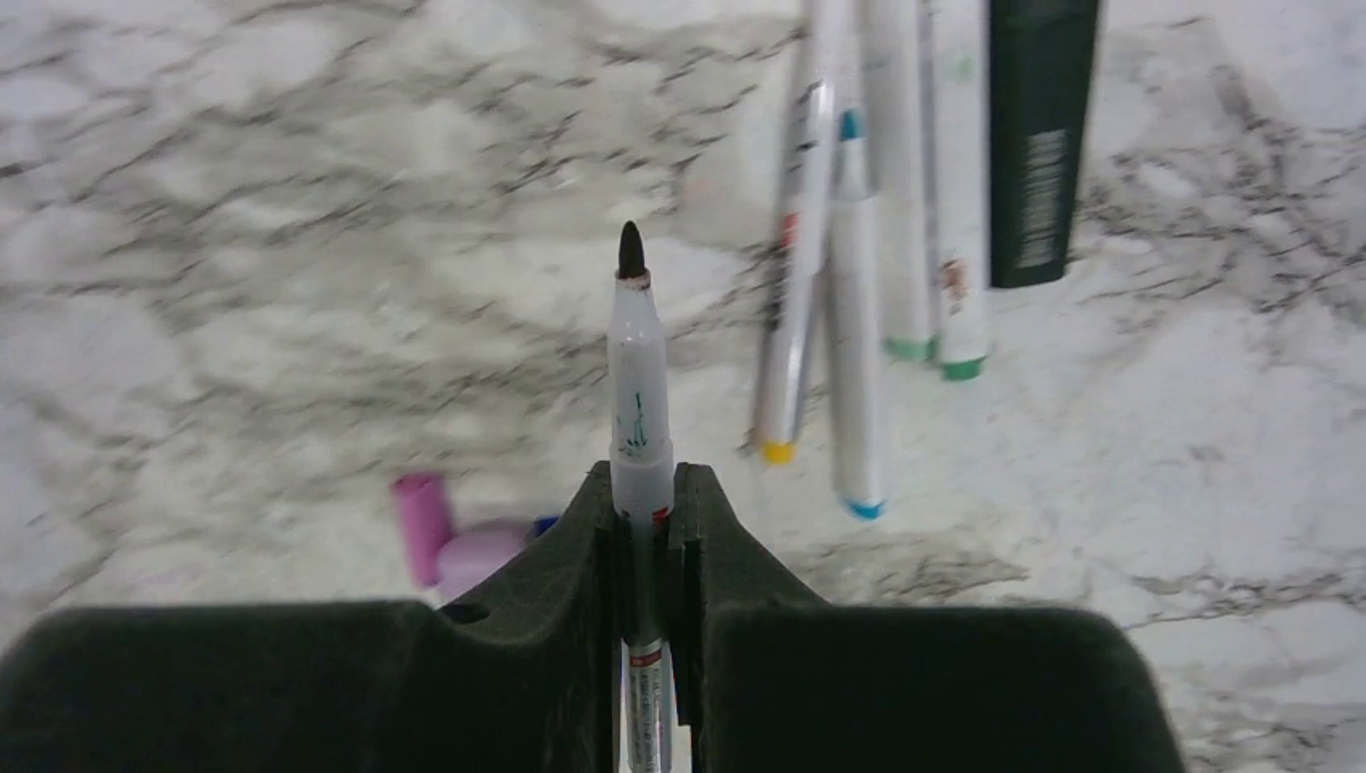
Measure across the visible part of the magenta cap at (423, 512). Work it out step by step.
Actual span ≈ 3.1 cm
Edges: (415, 474), (438, 581)
Span in pixels = √((438 − 415)² + (581 − 474)²) = 109 px
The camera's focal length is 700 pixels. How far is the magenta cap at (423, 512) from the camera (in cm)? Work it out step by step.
Depth = focal length × actual span ÷ span in pixels = 700 × 3.1 ÷ 109 = 19.9 cm
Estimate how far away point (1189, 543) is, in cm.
23.4
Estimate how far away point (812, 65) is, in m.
0.160
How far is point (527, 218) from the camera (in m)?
0.168
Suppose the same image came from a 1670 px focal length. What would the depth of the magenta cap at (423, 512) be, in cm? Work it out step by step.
Depth = focal length × actual span ÷ span in pixels = 1670 × 3.1 ÷ 109 = 47.5 cm
